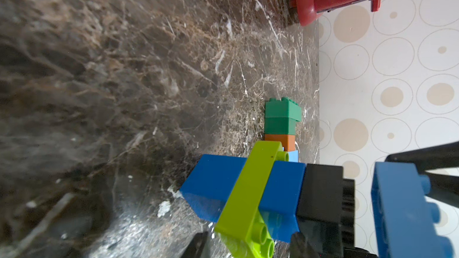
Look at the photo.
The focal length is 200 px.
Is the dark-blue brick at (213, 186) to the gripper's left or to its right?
Left, as far as I can tell.
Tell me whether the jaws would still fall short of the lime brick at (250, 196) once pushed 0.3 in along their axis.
Yes.
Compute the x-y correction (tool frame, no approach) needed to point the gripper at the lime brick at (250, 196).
About 0.0 in to the right and 0.4 in up.
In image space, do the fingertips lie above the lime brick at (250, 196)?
No.
